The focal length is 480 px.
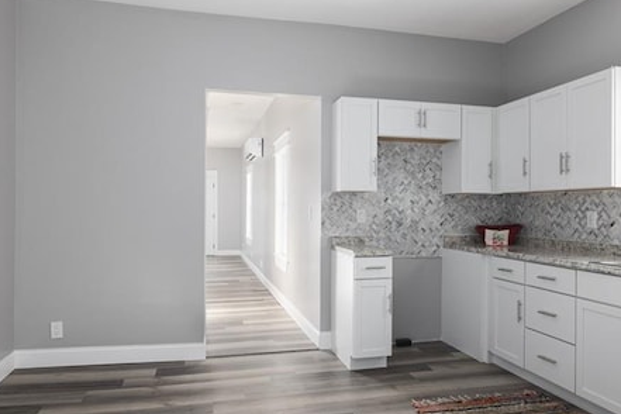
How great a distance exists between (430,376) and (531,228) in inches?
64.8

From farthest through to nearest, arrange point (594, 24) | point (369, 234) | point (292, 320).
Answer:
point (292, 320) > point (369, 234) > point (594, 24)

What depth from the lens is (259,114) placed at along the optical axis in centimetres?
774

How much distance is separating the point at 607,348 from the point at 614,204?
1.16 meters

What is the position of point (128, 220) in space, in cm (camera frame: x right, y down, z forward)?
(-139, 10, 371)

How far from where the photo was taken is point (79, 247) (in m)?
3.64

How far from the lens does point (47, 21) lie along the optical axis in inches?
141

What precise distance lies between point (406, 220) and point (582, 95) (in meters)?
1.69

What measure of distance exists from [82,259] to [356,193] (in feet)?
7.36

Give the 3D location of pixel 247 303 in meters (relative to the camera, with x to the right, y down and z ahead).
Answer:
(-0.79, 1.21, 6.04)

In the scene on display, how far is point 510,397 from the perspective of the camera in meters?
3.01

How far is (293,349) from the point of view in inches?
160

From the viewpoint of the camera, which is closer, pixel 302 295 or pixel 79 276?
pixel 79 276

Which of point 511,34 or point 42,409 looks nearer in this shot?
point 42,409

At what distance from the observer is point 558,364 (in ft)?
9.64

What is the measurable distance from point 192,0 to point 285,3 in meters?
0.70

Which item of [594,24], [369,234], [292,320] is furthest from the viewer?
[292,320]

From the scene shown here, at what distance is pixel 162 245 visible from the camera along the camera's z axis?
377 cm

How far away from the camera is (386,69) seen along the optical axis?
13.8 feet

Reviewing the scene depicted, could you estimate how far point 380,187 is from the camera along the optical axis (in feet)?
13.9

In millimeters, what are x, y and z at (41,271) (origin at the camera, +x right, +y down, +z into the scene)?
(-1987, 475, 3585)

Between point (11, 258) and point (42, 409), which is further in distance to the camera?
point (11, 258)

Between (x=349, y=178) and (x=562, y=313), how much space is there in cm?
177
